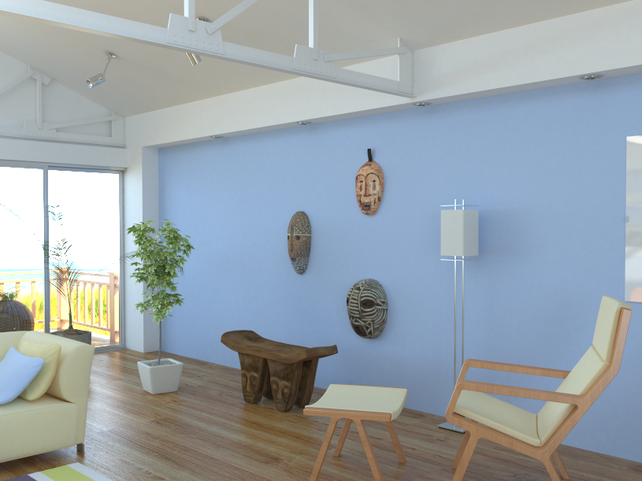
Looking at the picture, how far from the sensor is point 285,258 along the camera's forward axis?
6.10 m

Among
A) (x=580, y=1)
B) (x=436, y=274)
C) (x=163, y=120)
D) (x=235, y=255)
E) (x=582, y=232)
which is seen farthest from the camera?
(x=163, y=120)

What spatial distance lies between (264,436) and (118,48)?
11.7ft

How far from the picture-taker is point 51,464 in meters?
3.89

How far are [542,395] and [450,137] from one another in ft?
7.21

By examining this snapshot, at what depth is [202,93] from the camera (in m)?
6.46

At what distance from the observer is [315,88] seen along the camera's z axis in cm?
552

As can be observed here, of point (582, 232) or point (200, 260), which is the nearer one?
point (582, 232)

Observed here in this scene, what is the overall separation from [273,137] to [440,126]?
179 centimetres

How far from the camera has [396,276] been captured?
5221 mm

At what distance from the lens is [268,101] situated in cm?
593

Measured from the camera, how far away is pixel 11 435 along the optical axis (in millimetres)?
3730

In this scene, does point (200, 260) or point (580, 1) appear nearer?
point (580, 1)

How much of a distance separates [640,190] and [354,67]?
7.33ft

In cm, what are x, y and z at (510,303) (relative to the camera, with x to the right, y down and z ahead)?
(123, 41, 455)

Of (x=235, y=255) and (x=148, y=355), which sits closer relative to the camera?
(x=235, y=255)

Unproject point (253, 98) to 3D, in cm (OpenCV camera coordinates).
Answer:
(-59, -123, 607)

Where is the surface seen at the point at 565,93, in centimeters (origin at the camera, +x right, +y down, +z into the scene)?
(148, -89, 428)

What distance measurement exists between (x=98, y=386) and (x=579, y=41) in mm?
4474

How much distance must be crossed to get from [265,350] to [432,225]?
151 centimetres

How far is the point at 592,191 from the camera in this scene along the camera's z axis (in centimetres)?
417

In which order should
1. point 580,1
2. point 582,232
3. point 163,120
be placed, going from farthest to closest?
point 163,120, point 582,232, point 580,1

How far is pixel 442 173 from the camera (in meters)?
4.92
